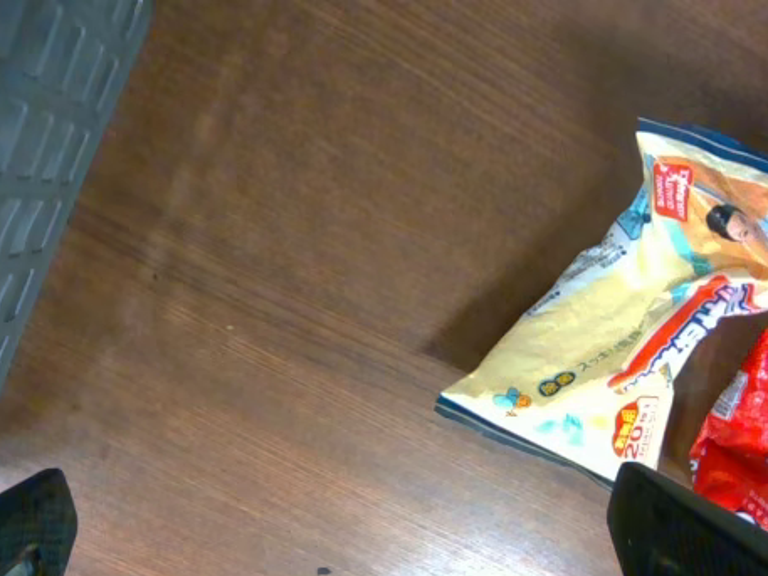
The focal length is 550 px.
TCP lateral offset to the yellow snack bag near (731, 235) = Right by 169 mm
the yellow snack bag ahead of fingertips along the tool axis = 154 mm
